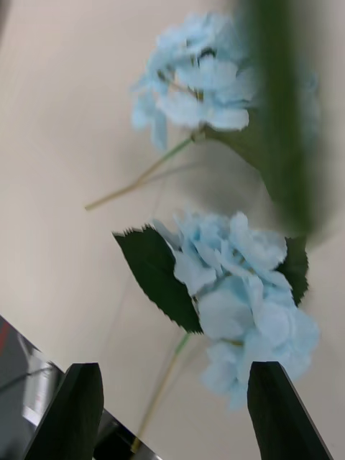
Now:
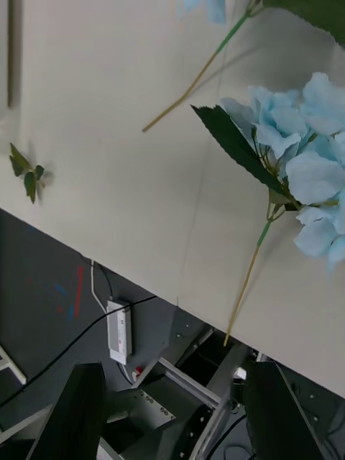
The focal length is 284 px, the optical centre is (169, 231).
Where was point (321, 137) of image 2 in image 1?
[235, 278]
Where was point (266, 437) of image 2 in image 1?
on the gripper
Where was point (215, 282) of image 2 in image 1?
[133, 379]
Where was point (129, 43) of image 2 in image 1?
[87, 125]
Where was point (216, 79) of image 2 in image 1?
[160, 181]
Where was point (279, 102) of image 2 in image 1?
[205, 233]
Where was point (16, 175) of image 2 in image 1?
out of view
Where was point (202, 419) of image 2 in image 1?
out of view
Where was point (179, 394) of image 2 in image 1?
out of view
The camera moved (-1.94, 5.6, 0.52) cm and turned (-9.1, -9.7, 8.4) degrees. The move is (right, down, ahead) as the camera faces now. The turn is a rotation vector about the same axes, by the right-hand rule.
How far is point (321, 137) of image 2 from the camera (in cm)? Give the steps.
Same point in image 1: (235, 278)
Lens distortion: small
With the camera's turn undone = (235, 278) rotated by (9.1, 9.7, -8.4) degrees = (290, 220)
Parallax in y = 220 - 137 = 83 px
Pixels from centre = 220 - 231 = -11 px
Depth = (focal length * move down - pixels from centre * move ahead) / parallax = (284 * 5.6 - (-11) * 0.52) / 83 = (1590.4 - (-5.72)) / 83 = 1596.12 / 83 = 19.2 cm
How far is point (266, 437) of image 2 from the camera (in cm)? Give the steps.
Same point in image 1: it moves with the camera, so can't triangulate
Estimated depth ~ 8.8 cm
